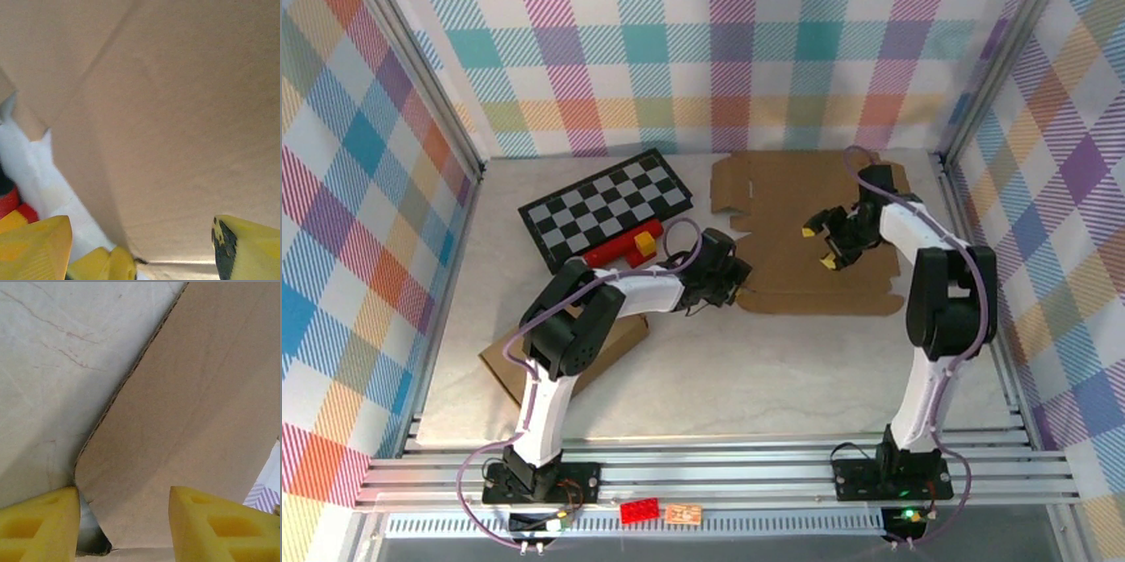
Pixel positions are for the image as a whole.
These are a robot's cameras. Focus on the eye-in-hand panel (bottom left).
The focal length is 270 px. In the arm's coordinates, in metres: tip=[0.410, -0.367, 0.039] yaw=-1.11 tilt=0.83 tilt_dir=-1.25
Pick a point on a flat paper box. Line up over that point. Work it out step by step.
Flat paper box: at (214, 406)
Where the gripper would land: (104, 485)
Offset right in the image ≈ 0.083 m
Offset up in the image ≈ -0.004 m
Image right, in the arm's axes = (cos(yaw), sin(yaw)) = (cos(-1.11), sin(-1.11)) = (0.445, -0.896)
Image up, in the arm's axes = (-sin(yaw), cos(yaw)) = (0.896, 0.445)
Move = offset right * image right + offset up * image up = 0.083 * (0.445, -0.896) + (-0.004) * (0.896, 0.445) = (0.033, -0.076) m
Goal = tip + move = (0.410, -0.367) + (0.033, -0.076) = (0.443, -0.443) m
Length of the move = sqrt(0.033^2 + (-0.076)^2) = 0.083 m
Lined up before moving (within 0.02 m)? 0.083 >= 0.02, so no
